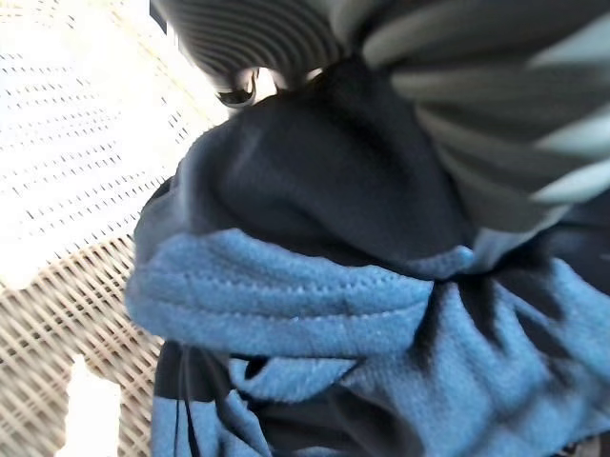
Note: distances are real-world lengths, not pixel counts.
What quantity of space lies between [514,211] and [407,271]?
0.03 metres

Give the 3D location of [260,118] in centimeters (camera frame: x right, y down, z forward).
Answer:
(-1.2, -3.0, 7.1)

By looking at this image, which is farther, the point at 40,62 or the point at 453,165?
the point at 40,62

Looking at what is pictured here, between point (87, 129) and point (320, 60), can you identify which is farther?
point (87, 129)

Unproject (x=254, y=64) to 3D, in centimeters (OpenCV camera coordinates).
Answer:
(-1.4, -4.6, 7.5)

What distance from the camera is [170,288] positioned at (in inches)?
2.69

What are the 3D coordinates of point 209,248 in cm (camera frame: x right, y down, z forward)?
(-2.2, 0.0, 6.4)

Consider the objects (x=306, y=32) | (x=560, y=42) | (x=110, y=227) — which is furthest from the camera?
(x=110, y=227)

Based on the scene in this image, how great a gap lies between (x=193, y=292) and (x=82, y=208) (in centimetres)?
17.2

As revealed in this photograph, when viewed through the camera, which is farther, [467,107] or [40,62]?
[40,62]

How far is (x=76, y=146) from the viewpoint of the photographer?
200 mm

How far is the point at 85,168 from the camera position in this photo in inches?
7.80

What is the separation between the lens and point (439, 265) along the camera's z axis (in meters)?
0.07

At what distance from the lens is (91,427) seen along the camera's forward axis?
0.15 metres

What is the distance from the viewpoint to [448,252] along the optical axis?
6.6cm

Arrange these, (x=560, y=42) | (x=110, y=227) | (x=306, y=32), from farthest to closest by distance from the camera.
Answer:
(x=110, y=227) > (x=306, y=32) > (x=560, y=42)

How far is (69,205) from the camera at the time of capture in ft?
0.60

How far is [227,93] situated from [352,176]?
0.06m

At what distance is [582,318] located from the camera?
6.9 cm

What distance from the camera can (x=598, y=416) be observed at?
0.231 feet

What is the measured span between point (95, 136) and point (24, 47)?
7.3 cm

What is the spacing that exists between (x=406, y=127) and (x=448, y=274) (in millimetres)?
34

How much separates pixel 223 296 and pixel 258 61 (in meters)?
0.06
